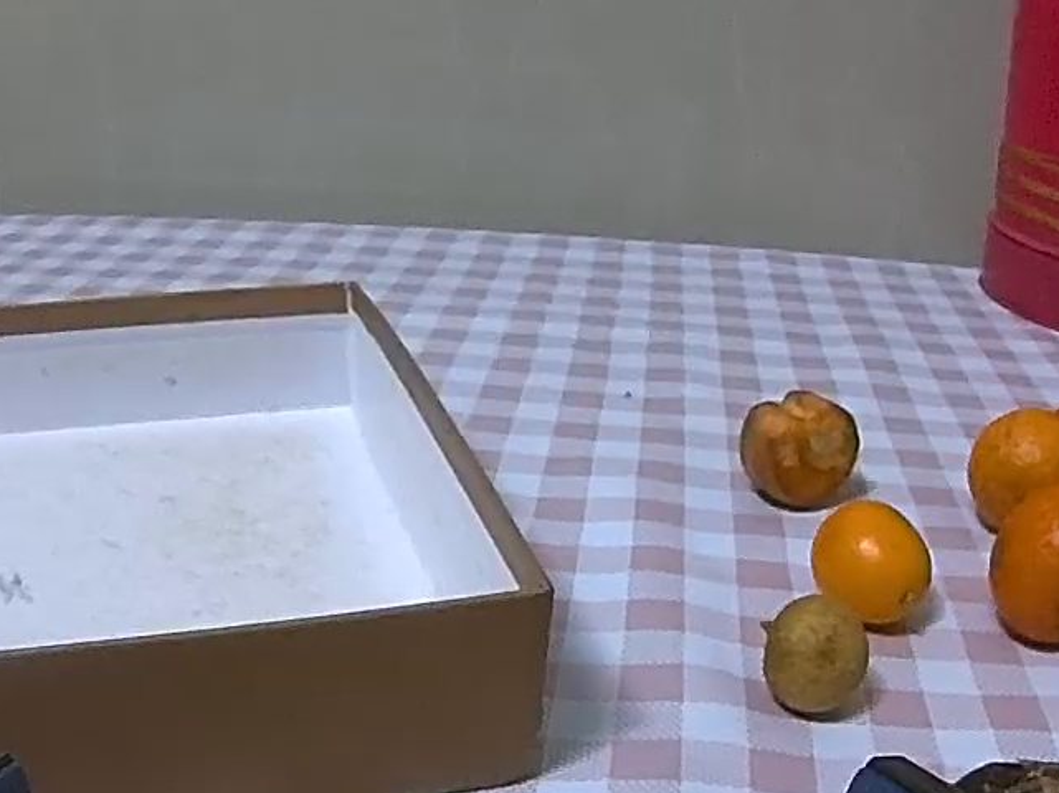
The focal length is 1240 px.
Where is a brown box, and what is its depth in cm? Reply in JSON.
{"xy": [190, 552], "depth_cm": 33.3}
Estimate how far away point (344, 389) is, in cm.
41.8
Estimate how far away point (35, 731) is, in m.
0.214
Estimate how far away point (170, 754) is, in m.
0.224
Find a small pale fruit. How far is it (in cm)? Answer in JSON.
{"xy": [815, 650], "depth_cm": 25.8}
